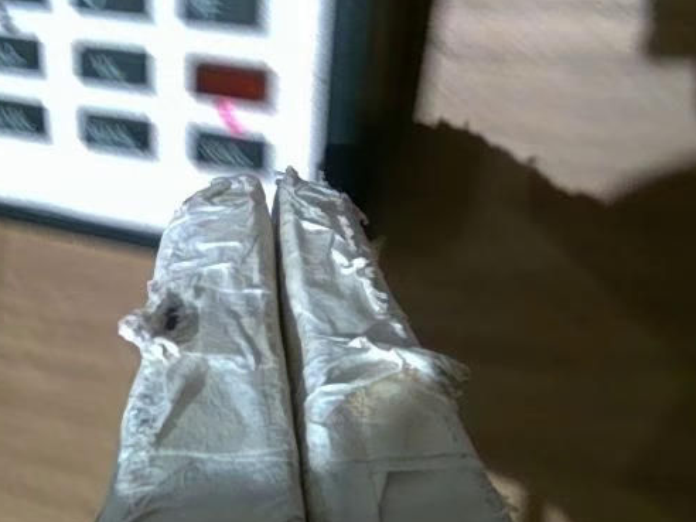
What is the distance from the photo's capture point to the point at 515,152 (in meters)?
0.176

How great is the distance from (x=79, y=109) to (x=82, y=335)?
0.242ft

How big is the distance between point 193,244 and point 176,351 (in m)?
0.019

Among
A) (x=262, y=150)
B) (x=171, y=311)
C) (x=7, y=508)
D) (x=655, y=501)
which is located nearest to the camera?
(x=171, y=311)

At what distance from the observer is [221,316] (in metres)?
0.100

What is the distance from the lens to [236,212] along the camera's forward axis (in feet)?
0.379

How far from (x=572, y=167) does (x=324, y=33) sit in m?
0.057

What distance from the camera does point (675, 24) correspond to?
16.1 cm

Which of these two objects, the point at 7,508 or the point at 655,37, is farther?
the point at 7,508

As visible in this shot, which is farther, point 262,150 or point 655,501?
point 655,501

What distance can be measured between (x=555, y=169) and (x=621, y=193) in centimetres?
1.2

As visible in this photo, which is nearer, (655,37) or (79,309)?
(655,37)

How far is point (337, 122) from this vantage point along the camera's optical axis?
0.150 meters

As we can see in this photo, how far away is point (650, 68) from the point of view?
0.164 meters

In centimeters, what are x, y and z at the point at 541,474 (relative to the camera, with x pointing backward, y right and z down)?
(-20.0, 3.9, 4.5)

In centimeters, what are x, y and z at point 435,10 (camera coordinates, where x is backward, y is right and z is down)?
(-17.1, 1.5, -4.6)

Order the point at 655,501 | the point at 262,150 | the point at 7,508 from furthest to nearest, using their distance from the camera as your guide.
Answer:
the point at 7,508, the point at 655,501, the point at 262,150

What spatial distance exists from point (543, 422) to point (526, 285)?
30 mm

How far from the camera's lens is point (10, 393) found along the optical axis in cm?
23.1

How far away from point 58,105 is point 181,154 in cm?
2.6

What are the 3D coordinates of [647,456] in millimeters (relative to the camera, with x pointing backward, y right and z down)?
(-193, 58, 39)

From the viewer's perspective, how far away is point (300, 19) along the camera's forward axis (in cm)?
14.3

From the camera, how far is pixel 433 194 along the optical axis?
0.184m
